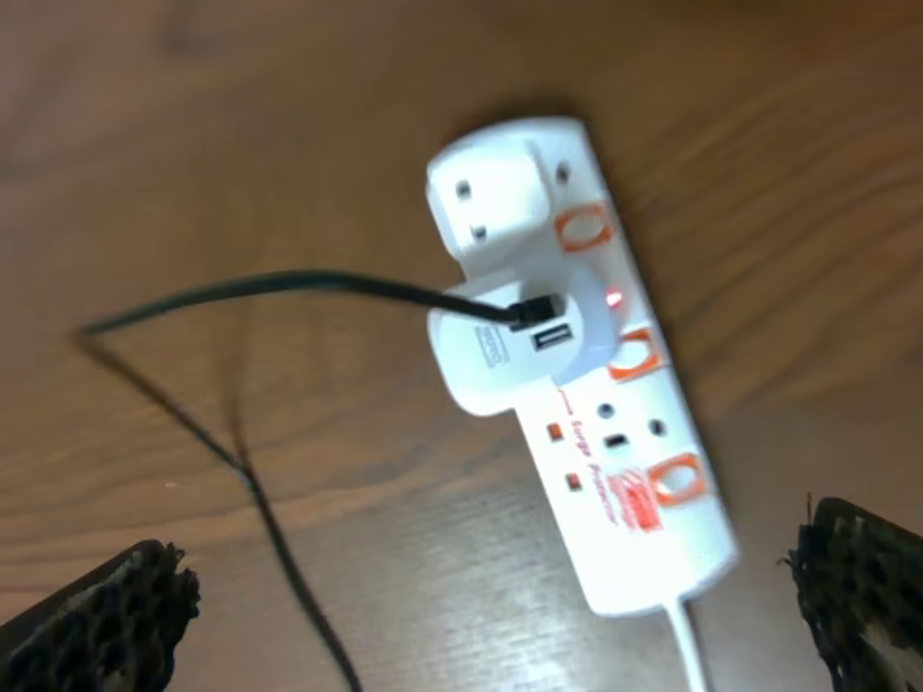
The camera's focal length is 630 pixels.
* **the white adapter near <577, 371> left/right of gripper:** right
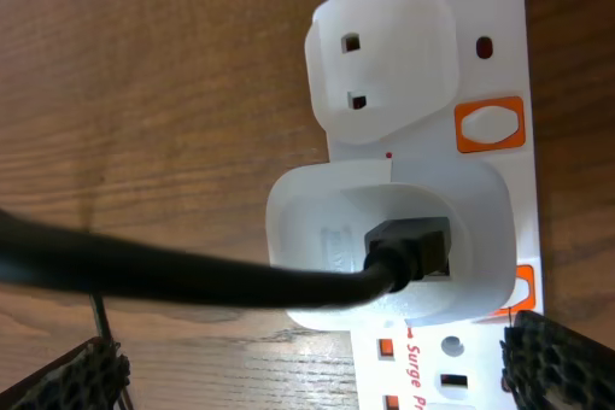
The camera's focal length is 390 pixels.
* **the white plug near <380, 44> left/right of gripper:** right
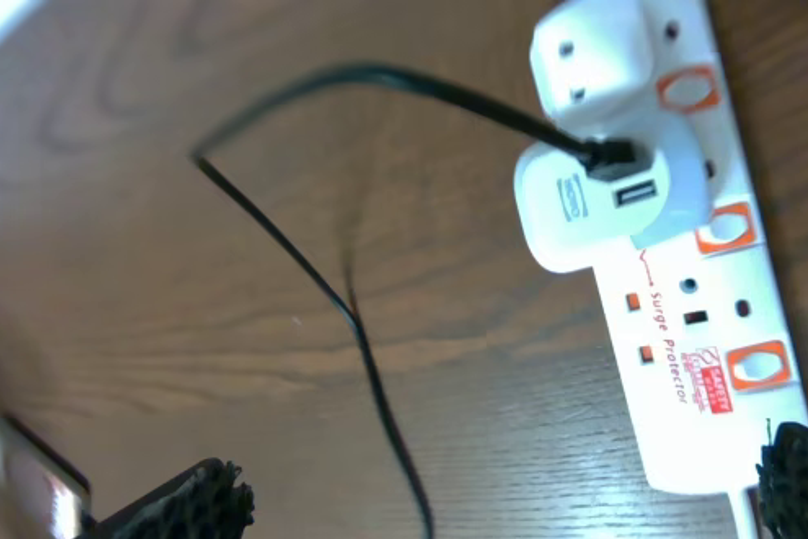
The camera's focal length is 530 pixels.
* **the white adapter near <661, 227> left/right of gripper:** right
